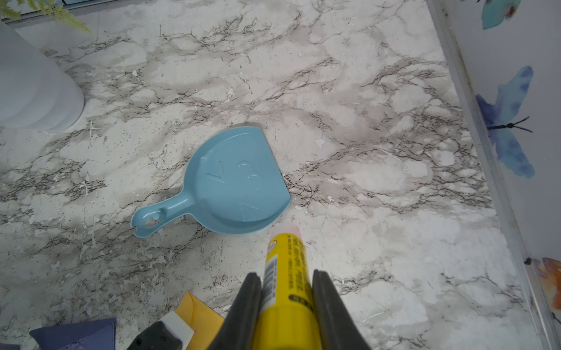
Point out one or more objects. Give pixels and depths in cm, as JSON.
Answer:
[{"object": "blue dustpan", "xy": [240, 184], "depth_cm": 29.1}, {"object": "yellow glue stick", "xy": [285, 251], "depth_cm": 9.6}]

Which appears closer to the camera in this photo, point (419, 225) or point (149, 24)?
point (419, 225)

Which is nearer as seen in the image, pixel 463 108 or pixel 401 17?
pixel 463 108

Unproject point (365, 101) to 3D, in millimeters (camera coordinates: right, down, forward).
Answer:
(129, -104, 304)

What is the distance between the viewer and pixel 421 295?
0.248 meters

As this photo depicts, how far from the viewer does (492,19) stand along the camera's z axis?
29.7 cm

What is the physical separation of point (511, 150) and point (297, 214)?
0.333 m

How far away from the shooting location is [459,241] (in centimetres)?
25.6

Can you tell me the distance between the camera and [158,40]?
357mm

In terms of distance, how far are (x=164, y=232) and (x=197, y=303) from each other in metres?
0.104

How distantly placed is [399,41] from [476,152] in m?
0.197

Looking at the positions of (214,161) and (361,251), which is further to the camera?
(214,161)

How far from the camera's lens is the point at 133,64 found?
1.149 ft

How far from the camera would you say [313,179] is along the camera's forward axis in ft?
0.938

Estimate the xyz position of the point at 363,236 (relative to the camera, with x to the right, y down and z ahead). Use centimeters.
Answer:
(11.0, 7.9, 26.6)

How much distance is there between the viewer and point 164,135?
318 mm

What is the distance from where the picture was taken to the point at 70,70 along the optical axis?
1.170 ft

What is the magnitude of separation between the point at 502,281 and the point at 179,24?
0.610 meters
